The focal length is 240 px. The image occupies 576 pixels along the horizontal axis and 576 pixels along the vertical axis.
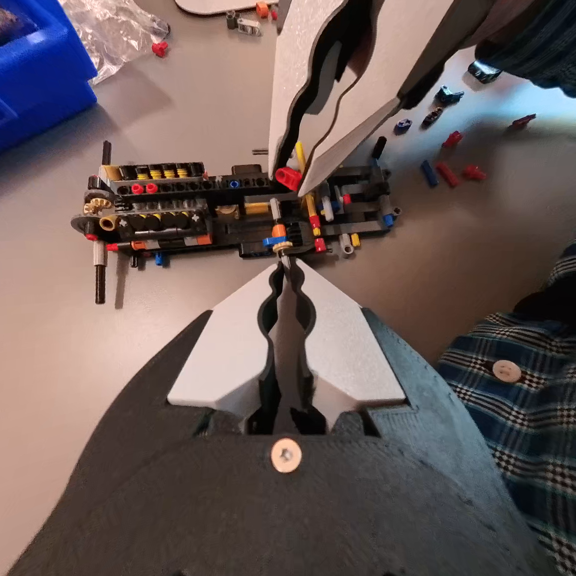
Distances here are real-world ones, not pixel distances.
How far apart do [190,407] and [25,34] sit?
27.6 centimetres

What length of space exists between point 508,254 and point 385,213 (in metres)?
0.101

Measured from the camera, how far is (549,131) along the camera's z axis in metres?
0.228

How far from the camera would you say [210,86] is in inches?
8.64

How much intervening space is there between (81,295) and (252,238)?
11.6 cm

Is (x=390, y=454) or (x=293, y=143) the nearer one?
(x=390, y=454)

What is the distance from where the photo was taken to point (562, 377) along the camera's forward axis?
0.100 m

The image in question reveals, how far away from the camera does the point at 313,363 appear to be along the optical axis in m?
0.073

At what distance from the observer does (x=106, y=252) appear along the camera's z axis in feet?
0.492

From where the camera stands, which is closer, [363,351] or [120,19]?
[363,351]

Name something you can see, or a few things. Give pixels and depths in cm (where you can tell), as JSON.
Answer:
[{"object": "grey table", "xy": [56, 343], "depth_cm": 14.6}, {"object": "thin dark axle", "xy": [286, 261]}, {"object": "blue bin", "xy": [37, 78], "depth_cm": 15.8}, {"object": "crumpled clear bag", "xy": [115, 31]}, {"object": "lego model", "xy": [237, 212], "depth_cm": 16.6}]

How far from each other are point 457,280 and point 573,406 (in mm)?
101

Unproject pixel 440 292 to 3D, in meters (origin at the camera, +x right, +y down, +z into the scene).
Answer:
(0.109, 0.003, 0.172)

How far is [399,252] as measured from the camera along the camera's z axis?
180mm

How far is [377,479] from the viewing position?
4.6 cm

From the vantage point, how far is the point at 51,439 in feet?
0.430

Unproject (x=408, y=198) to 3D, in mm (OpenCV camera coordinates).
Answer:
(98, -73, 196)
